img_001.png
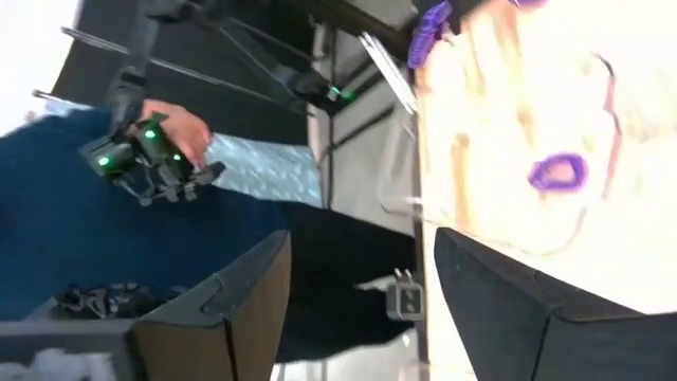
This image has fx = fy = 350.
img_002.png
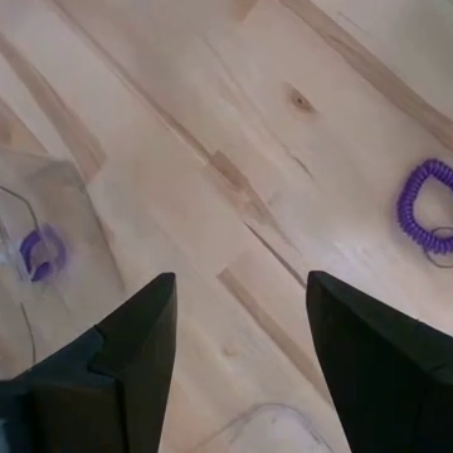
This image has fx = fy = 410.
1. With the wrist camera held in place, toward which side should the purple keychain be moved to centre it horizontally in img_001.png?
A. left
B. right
A
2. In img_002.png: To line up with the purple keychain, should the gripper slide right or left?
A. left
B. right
B
